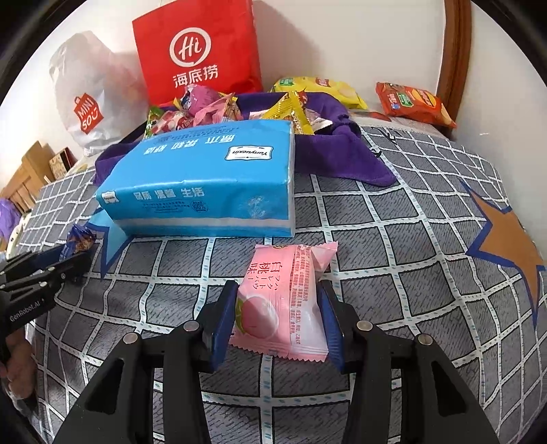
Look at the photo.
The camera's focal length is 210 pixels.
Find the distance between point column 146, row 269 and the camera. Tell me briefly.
Along the camera's viewing axis, point column 146, row 269 is 5.4 in out.

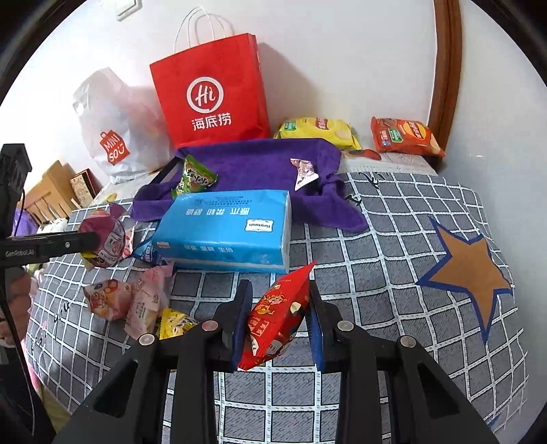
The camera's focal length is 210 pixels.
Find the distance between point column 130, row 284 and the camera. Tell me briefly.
Along the camera's viewing axis, point column 130, row 284 is 8.1 in out.

